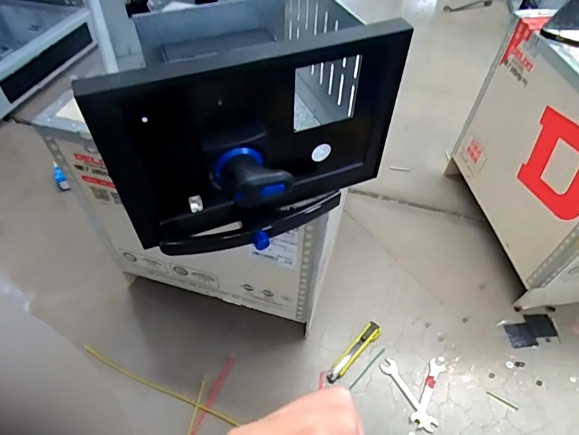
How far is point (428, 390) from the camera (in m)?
0.783
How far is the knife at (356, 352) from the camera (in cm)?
82.6
